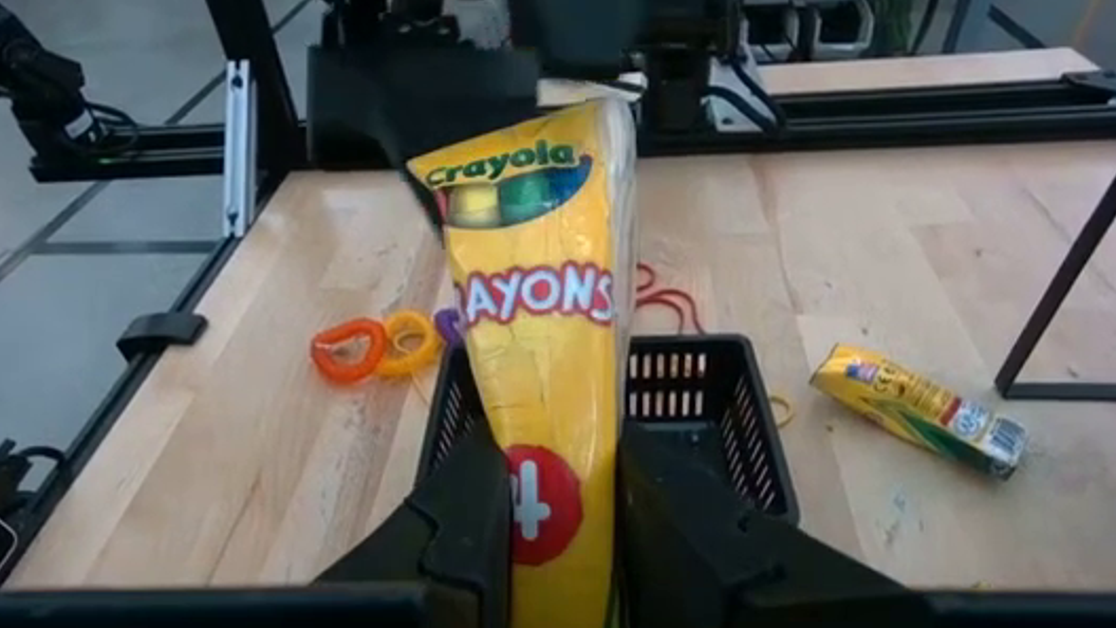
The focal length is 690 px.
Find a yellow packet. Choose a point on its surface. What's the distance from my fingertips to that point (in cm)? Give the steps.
Where the fingertips would meet: pixel (554, 445), depth: about 10.9 cm
Yellow packet: pixel (922, 413), depth: about 33.3 cm
Ahead = object depth - fingertip depth = 33.3 - 10.9 = 22.4 cm
Right of the fingertips: about 20.3 cm
Down from the fingertips: about 2.3 cm
Straight-line distance = sqrt(ahead^2 + right^2 + down^2) = sqrt(22.4^2 + 20.3^2 + 2.3^2) = 30.3 cm
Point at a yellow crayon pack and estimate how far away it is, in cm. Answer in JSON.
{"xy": [533, 185], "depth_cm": 10.1}
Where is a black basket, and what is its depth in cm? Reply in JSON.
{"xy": [698, 400], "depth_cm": 36.3}
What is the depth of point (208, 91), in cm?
277.0
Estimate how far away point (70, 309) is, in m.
1.922
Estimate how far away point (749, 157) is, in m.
0.575
